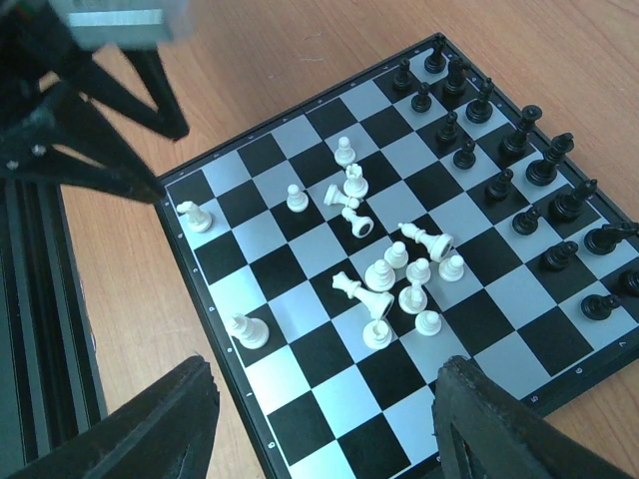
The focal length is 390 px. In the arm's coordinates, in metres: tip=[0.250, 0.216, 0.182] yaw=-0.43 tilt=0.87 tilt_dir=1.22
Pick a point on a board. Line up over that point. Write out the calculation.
Board: at (333, 408)
Going straight down, the gripper lands at: (350, 397)
Error right in the picture ~ -0.010 m
Error up in the picture ~ -0.007 m
Picture right, in the arm's axes = (cos(yaw), sin(yaw)) = (cos(-0.43), sin(-0.43)) = (0.909, -0.417)
Picture up, in the arm's axes = (-sin(yaw), cos(yaw)) = (0.417, 0.909)
Move = error right * picture right + error up * picture up = -0.010 * (0.909, -0.417) + (-0.007) * (0.417, 0.909) = (-0.012, -0.002) m
Goal = tip + move = (0.250, 0.216) + (-0.012, -0.002) = (0.238, 0.214) m
Distance to move = sqrt((-0.012)**2 + (-0.002)**2) = 0.012 m
Lined up before moving (within 0.02 m)? 0.012 < 0.02, so yes
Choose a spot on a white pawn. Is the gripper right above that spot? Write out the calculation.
White pawn: at (380, 274)
Going straight down, the gripper lands at: (350, 397)
Error right in the picture ~ 0.022 m
Error up in the picture ~ 0.073 m
Picture right, in the arm's axes = (cos(yaw), sin(yaw)) = (cos(-0.43), sin(-0.43)) = (0.909, -0.417)
Picture up, in the arm's axes = (-sin(yaw), cos(yaw)) = (0.417, 0.909)
Move = error right * picture right + error up * picture up = 0.022 * (0.909, -0.417) + 0.073 * (0.417, 0.909) = (0.050, 0.057) m
Goal = tip + move = (0.250, 0.216) + (0.050, 0.057) = (0.300, 0.273) m
Distance to move = sqrt(0.050**2 + 0.057**2) = 0.076 m
Lined up (within 0.02 m)? 0.076 >= 0.02, so no
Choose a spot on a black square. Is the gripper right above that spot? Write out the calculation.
Black square: at (551, 336)
Going straight down, the gripper lands at: (350, 397)
Error right in the picture ~ 0.123 m
Error up in the picture ~ 0.034 m
Picture right, in the arm's axes = (cos(yaw), sin(yaw)) = (cos(-0.43), sin(-0.43)) = (0.909, -0.417)
Picture up, in the arm's axes = (-sin(yaw), cos(yaw)) = (0.417, 0.909)
Move = error right * picture right + error up * picture up = 0.123 * (0.909, -0.417) + 0.034 * (0.417, 0.909) = (0.126, -0.020) m
Goal = tip + move = (0.250, 0.216) + (0.126, -0.020) = (0.376, 0.196) m
Distance to move = sqrt(0.126**2 + (-0.020)**2) = 0.128 m
Lined up (within 0.02 m)? 0.128 >= 0.02, so no
